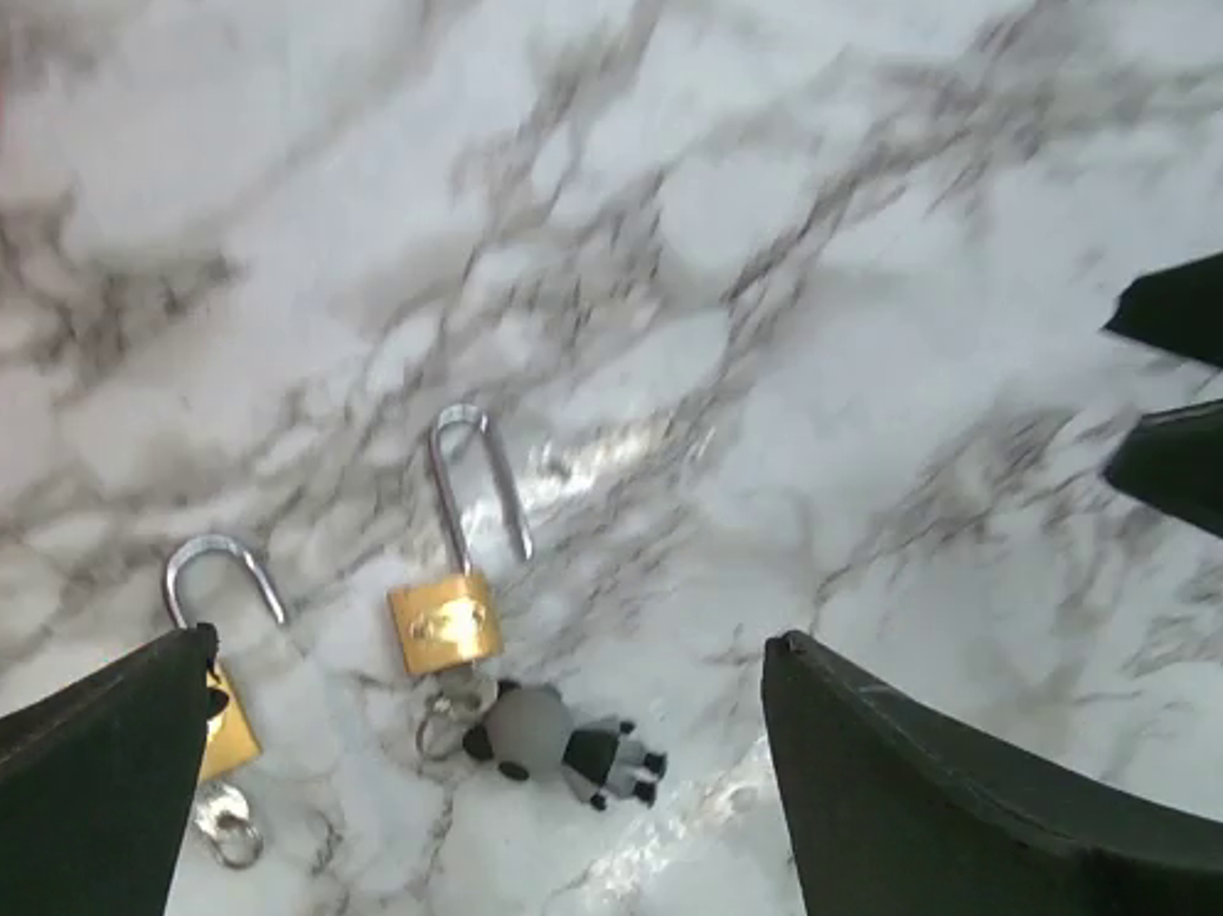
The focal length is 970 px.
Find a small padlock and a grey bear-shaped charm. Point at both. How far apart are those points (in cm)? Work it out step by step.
Small padlock: at (449, 624), depth ≈ 29.0 cm
Grey bear-shaped charm: at (530, 735), depth ≈ 28.2 cm
Difference in the image plane ≈ 4.0 cm
Depth difference = 29.0 − 28.2 = 0.8 cm
Straight-line distance = √(difference in the image plane² + depth difference²) = √(4.0² + 0.8²) = 4.1 cm
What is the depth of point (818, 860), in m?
0.123
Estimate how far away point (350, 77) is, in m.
0.326
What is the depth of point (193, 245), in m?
0.304
